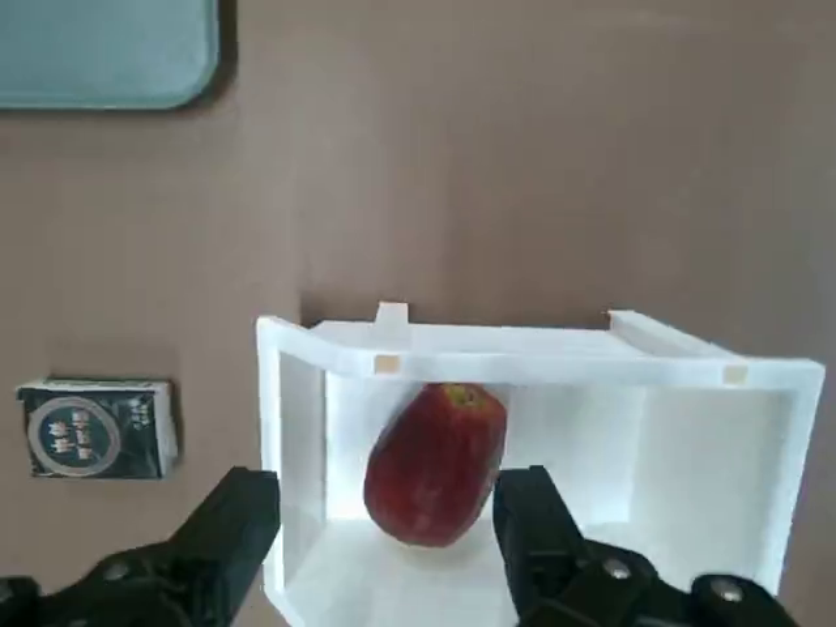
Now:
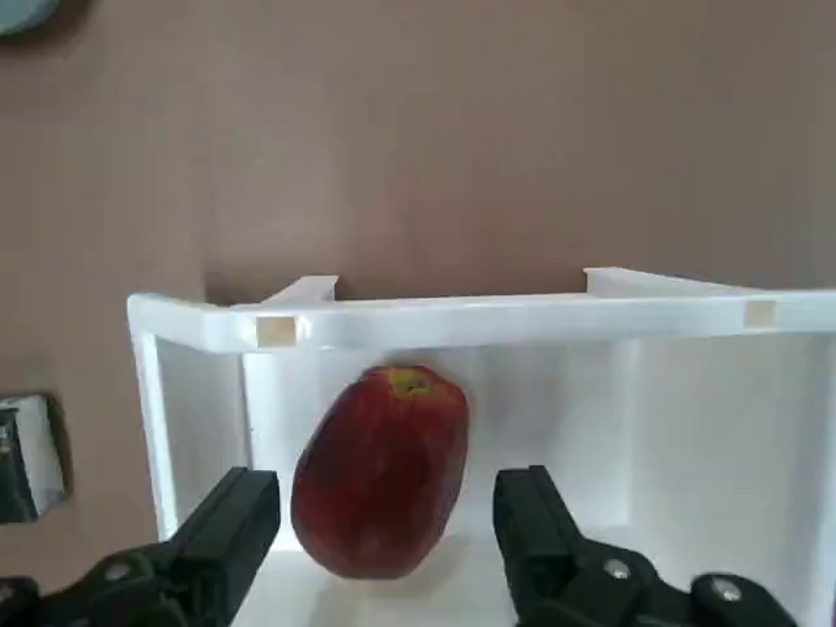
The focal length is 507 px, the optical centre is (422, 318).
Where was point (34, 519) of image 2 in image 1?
[160, 477]
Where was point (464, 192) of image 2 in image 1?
[514, 242]
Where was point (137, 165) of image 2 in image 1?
[255, 205]
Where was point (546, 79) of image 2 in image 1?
[590, 153]
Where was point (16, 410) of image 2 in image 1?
[153, 392]
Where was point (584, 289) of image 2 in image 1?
[607, 326]
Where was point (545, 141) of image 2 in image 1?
[585, 204]
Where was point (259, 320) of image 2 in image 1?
[376, 357]
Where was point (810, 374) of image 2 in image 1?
[774, 419]
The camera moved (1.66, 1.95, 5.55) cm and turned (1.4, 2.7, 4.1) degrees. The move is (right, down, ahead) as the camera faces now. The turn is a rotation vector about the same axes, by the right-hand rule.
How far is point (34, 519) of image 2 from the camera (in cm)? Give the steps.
In image 1: (160, 477)
Lens distortion: small
Without the rotation = (160, 477) rotated by (-1.4, -2.7, -4.1) degrees = (140, 515)
Parallax in x = 140 - 34 = 106 px
Pixels from centre = 140 - 422 = -282 px
Depth = (focal length × move right - pixels from centre × move ahead) / parallax = (507 × 1.66 - (-282) × 5.55) / 106 = (841.62 - (-1565.1)) / 106 = 2406.72 / 106 = 22.7 cm
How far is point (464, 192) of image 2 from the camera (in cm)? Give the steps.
In image 1: (514, 242)
Lens distortion: small
Without the rotation = (514, 242) rotated by (-1.4, -2.7, -4.1) degrees = (484, 250)
Parallax in y = 250 - 192 = 58 px
Pixels from centre = 250 - 318 = -68 px
Depth = (focal length × move down - pixels from centre × move ahead) / parallax = (507 × 1.95 - (-68) × 5.55) / 58 = (988.65 - (-377.4)) / 58 = 1366.05 / 58 = 23.6 cm
